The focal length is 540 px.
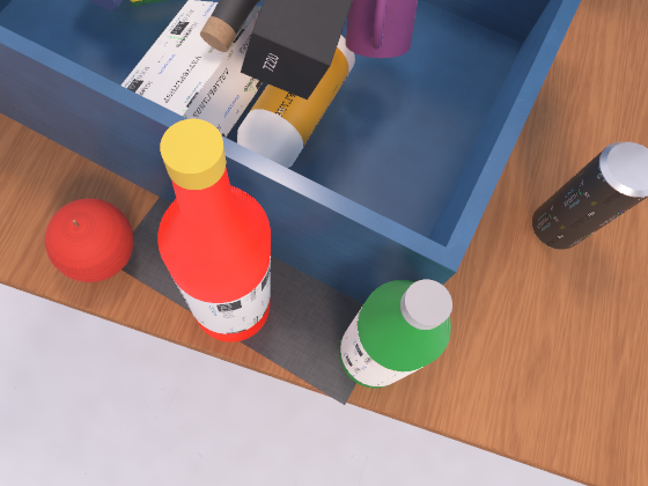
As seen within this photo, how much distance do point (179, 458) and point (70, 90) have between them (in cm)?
80.9

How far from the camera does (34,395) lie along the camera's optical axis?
104.3cm

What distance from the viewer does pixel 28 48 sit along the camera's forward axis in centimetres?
42.1

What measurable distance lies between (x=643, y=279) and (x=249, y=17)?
483 mm

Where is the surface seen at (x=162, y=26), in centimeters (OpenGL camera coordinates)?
(-19.5, 26.2, -64.5)

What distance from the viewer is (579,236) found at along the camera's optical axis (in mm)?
552

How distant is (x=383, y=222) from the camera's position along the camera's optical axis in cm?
39.6

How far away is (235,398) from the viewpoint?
3.548 feet

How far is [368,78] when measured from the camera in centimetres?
64.4

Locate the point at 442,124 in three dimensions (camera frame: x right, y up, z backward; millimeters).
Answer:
(133, 134, -630)

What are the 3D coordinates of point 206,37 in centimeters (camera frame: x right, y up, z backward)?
(-11.2, 19.5, -51.1)

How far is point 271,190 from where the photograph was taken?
0.417 meters

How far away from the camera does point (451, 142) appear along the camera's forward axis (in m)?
0.623

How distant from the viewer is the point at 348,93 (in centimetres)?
63.4
